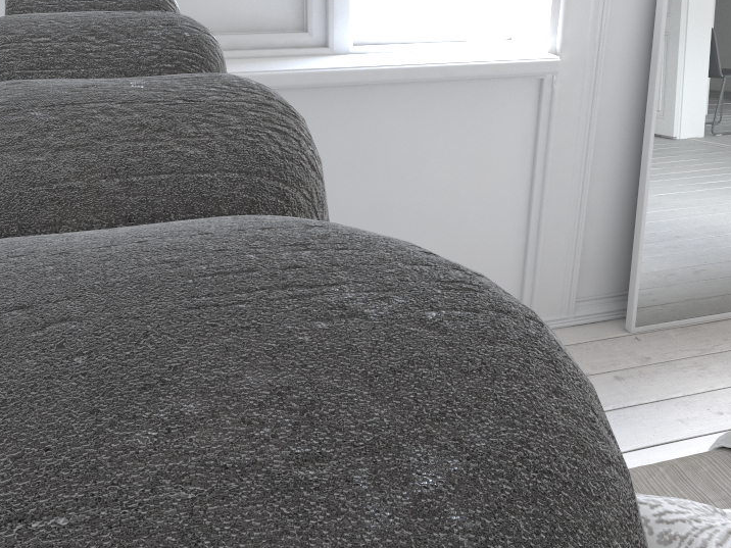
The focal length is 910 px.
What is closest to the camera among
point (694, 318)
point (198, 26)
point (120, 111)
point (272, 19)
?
point (120, 111)

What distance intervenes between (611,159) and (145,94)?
2.44m

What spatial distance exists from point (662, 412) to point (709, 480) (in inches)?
46.1

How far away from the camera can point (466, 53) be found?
2338 mm

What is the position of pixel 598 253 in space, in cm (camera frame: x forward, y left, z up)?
(271, -70, 6)

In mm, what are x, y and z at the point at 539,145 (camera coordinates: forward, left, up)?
(2479, -479, 353)

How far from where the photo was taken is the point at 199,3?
7.26ft

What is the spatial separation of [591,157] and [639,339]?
0.56 meters

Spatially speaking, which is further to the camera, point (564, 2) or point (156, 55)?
point (564, 2)

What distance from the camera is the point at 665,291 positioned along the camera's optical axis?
2.69m

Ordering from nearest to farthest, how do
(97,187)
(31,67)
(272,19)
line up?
(97,187) < (31,67) < (272,19)

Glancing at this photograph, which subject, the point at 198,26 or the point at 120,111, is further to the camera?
the point at 198,26

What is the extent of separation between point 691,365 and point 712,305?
34cm

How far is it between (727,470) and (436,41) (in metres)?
1.51

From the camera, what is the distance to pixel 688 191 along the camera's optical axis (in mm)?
2599

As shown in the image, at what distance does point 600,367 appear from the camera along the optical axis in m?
2.50

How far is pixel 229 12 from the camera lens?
7.36 ft

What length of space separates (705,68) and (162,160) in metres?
2.50

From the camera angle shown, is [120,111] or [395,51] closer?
[120,111]

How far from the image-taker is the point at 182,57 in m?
0.41

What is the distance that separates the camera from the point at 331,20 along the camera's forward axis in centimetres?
225

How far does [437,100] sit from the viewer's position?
235 centimetres

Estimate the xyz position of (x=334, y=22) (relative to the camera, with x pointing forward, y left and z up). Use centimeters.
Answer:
(225, 8, 62)
